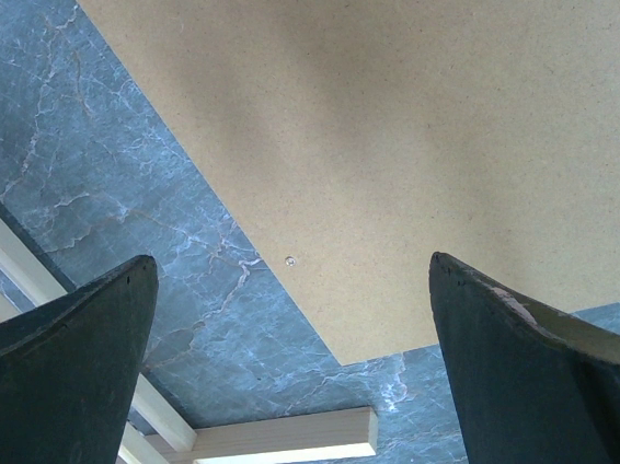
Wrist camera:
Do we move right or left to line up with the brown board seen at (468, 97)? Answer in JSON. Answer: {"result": "right"}
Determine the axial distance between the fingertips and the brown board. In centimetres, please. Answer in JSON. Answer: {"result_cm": 6.0}
